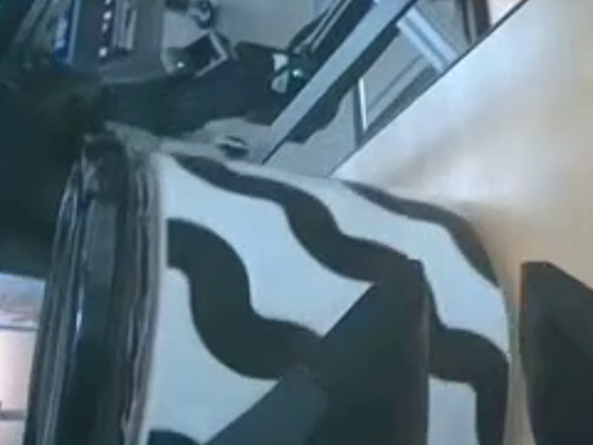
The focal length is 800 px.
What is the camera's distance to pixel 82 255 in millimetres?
171

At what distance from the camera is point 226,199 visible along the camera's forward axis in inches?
6.85

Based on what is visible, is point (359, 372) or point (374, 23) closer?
point (359, 372)

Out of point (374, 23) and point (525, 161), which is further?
point (374, 23)

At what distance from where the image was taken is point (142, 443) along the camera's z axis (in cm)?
15.2

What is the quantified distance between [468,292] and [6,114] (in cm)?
14.9

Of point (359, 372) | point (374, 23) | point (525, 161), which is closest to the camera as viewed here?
point (359, 372)

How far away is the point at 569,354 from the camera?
0.081 meters

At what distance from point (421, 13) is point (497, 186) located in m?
0.330

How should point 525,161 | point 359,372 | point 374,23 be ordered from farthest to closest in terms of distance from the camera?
point 374,23
point 525,161
point 359,372

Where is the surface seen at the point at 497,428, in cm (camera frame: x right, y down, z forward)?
(4.7, 4.7, 18.2)

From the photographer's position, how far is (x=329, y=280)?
0.171 metres

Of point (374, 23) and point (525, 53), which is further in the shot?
point (374, 23)

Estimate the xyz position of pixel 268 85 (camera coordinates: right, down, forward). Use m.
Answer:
(-0.022, -0.121, 0.702)

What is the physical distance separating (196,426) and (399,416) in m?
0.087

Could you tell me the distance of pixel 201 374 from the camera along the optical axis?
15.7 cm

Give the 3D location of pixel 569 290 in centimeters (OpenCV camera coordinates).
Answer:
(3.2, 0.8, 8.9)

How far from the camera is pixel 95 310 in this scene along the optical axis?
6.53 inches

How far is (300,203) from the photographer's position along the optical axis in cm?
18.3

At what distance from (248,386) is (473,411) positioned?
2.11 inches

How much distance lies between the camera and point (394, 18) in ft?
1.669

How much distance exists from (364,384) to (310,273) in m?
0.101
